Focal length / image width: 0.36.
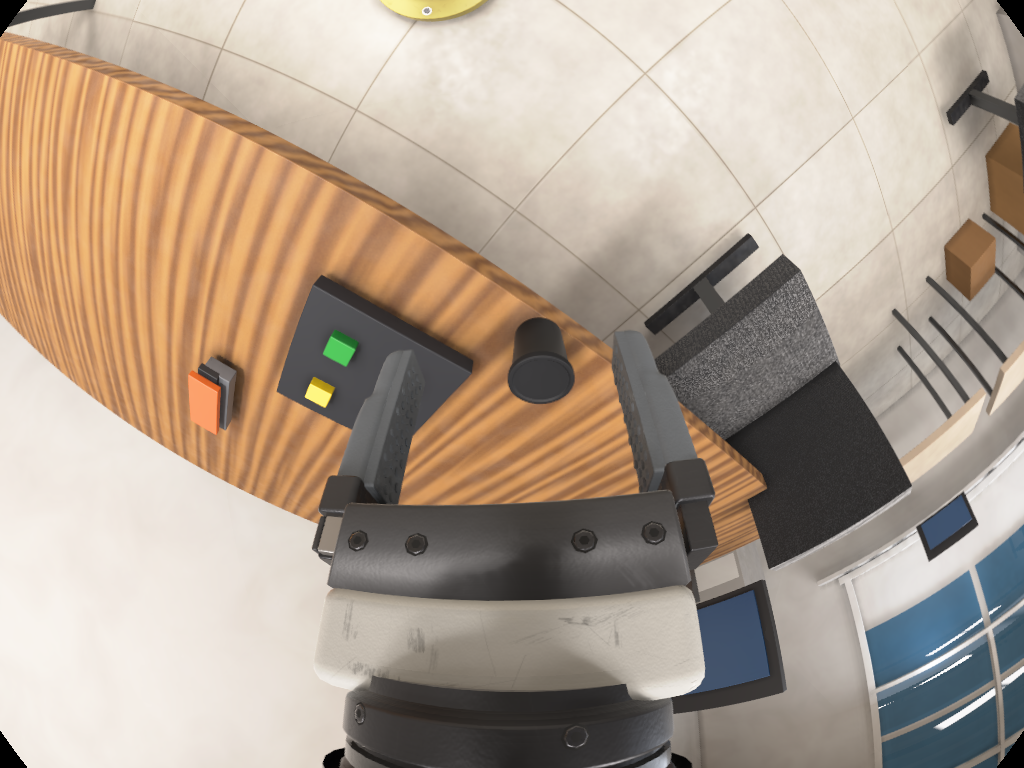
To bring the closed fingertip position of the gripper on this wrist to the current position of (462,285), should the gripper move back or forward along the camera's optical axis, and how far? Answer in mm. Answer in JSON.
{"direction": "forward", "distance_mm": 321}

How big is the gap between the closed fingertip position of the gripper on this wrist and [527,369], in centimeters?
30.1

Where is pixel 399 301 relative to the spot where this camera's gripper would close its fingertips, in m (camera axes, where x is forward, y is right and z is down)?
(0.337, -0.149, -0.099)

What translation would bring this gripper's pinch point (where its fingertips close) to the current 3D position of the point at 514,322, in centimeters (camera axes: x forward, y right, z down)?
(36.1, 0.3, -7.2)

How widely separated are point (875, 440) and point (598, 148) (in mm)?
1120

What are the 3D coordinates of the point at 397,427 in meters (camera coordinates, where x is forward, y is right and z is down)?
(0.107, -0.034, 0.013)

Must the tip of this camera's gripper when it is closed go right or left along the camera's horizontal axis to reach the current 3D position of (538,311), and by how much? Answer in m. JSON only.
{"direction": "right", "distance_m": 0.034}

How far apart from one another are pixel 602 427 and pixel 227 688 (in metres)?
1.47

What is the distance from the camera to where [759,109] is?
76.2 cm

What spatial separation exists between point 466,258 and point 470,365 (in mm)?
146

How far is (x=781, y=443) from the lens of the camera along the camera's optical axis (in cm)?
86.7

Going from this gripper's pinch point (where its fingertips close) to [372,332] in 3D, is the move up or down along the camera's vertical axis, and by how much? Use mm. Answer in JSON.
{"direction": "up", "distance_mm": 56}

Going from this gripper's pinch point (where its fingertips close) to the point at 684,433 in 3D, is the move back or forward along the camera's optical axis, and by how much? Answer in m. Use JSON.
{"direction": "back", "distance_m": 0.043}

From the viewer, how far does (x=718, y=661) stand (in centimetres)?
71.6

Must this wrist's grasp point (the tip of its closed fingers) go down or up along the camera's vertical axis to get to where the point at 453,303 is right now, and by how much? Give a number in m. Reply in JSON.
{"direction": "up", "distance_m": 0.095}

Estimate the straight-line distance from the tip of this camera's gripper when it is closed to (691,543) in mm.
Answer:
85

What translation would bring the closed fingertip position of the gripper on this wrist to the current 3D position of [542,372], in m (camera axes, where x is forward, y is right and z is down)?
(0.304, 0.035, -0.004)

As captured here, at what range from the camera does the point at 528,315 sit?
48.3 cm

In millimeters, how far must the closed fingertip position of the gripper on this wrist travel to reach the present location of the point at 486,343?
391

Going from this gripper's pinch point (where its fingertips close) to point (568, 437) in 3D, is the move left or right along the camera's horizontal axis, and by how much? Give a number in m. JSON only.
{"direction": "right", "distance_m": 0.101}
